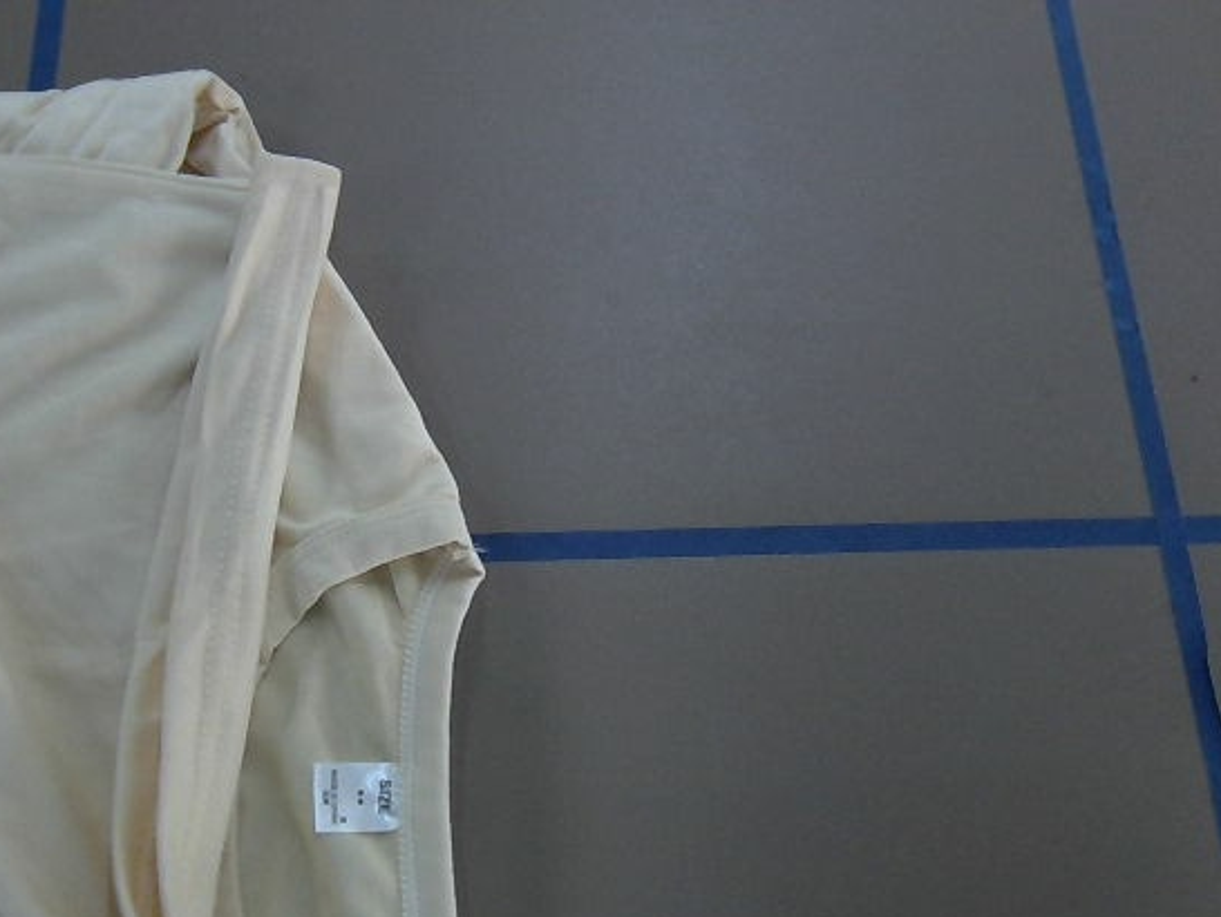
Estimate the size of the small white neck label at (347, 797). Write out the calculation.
Physical span ~ 2.5 cm
Edge pixels: (314, 799), (398, 795)
Apparent span = sqrt((398 - 314)**2 + (799 - 795)**2) = 84 px
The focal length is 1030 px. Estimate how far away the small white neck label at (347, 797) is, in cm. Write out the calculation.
Depth = focal length * physical span / apparent span = 1030 * 2.5 / 84 = 30.7 cm
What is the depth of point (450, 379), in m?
0.36
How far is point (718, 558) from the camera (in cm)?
34.5
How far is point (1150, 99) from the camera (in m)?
0.41
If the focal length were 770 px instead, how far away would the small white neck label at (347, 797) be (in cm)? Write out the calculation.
Depth = focal length * physical span / apparent span = 770 * 2.5 / 84 = 22.9 cm
